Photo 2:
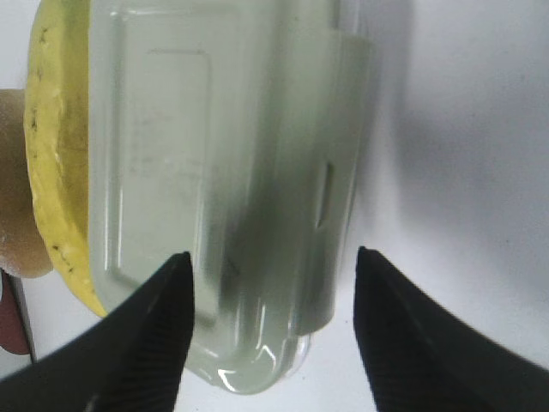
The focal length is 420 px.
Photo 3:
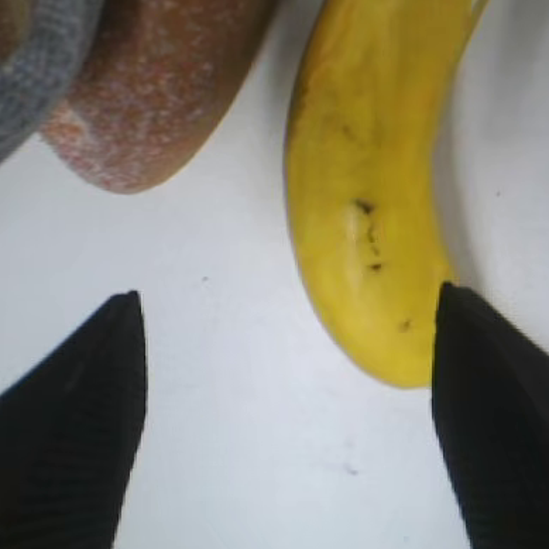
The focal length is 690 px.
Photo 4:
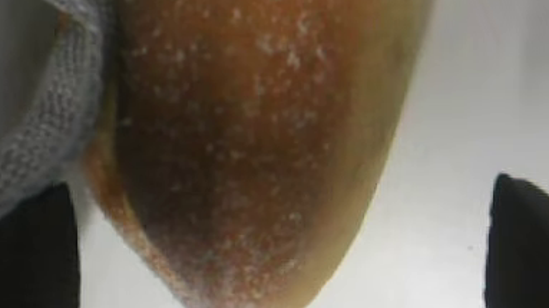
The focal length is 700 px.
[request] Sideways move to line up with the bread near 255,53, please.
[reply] Left 4 millimetres.
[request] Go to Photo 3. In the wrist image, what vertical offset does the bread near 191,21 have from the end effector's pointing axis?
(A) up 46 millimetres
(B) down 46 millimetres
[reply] A
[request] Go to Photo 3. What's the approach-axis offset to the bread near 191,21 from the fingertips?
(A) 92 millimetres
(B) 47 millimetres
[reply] B
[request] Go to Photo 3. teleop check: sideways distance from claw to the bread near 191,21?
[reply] Left 19 millimetres.
